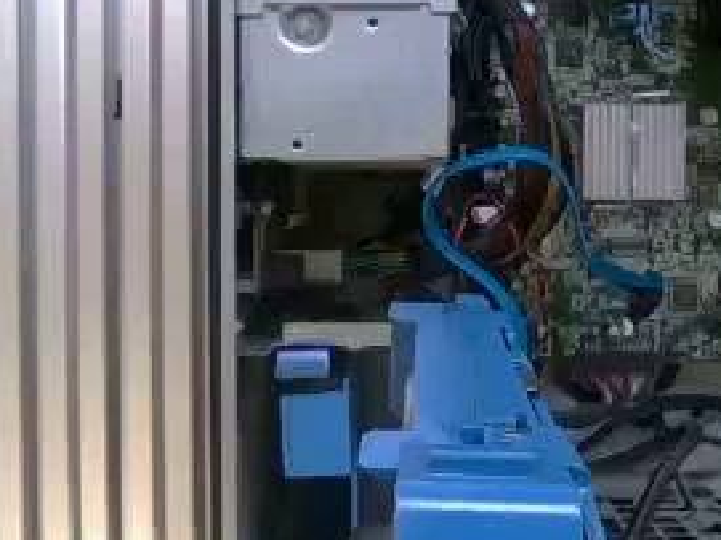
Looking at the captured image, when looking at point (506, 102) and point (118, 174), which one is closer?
point (506, 102)

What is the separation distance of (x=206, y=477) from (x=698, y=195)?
253 millimetres

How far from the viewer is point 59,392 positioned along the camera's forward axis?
485mm

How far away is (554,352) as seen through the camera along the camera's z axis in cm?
46.2

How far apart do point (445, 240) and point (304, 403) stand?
3.00 inches

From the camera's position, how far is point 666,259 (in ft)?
1.506

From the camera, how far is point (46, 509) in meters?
0.488

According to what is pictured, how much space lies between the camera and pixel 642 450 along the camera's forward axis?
0.468 metres

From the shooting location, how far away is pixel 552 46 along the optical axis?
1.481 ft

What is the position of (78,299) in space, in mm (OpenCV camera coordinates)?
(-128, 13, 483)

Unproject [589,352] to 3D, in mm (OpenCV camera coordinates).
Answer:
(100, 36, 461)

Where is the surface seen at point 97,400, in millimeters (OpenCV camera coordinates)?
(-120, 59, 485)

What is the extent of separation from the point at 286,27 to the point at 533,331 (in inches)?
7.94

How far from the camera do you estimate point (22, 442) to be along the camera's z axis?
485mm

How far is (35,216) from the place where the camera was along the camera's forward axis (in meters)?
0.481

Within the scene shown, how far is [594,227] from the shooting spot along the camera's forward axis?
457 mm

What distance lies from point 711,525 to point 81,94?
331mm

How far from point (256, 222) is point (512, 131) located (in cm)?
14.6

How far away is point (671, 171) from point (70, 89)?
0.270m
